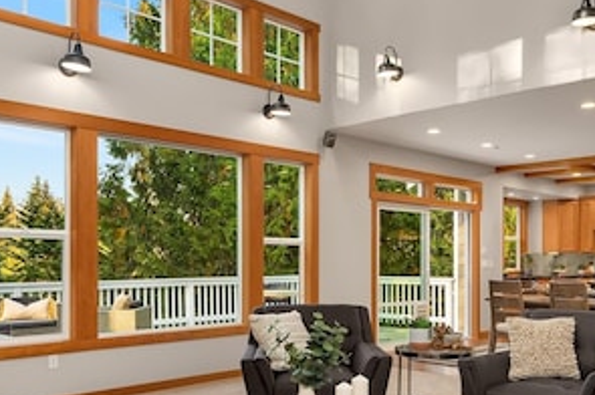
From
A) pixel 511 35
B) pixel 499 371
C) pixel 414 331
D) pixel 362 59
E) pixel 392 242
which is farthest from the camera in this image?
pixel 392 242

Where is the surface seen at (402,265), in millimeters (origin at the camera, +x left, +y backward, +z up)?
(-1384, -9105, -883)

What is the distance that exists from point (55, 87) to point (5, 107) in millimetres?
440

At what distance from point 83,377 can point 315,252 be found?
275cm

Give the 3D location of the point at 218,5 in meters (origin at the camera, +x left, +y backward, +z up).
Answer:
(0.76, -6.94, 1.90)

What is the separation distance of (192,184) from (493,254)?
17.0 ft

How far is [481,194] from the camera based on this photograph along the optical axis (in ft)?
32.6

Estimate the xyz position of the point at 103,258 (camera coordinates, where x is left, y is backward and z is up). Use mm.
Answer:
(1613, -5988, -515)

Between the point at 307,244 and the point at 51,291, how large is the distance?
2.72m

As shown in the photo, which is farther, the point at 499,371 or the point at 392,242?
the point at 392,242

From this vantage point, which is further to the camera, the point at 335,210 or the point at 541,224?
the point at 541,224

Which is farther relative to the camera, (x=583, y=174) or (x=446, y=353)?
(x=583, y=174)

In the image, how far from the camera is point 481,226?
9886 millimetres

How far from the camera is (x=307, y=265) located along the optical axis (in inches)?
291

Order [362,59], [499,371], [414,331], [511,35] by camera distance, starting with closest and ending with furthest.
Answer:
1. [499,371]
2. [414,331]
3. [511,35]
4. [362,59]

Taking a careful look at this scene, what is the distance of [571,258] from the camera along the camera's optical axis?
1267 centimetres

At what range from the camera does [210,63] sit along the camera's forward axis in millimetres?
6833

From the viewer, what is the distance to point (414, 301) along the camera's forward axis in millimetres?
9302

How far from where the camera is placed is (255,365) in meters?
4.24

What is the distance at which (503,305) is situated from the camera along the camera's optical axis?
25.0 feet

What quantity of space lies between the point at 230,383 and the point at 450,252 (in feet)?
14.6

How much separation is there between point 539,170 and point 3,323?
765 cm

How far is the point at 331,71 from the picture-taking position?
761 centimetres
